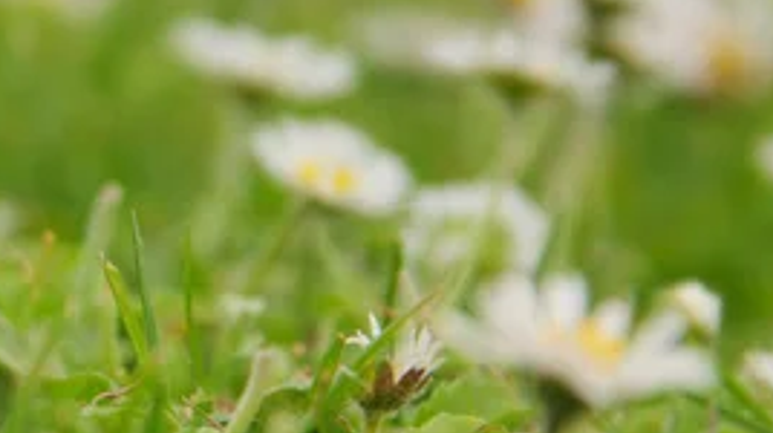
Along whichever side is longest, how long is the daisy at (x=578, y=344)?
My estimate is 20 millimetres.
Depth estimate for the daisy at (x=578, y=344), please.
I'd say 215 millimetres.
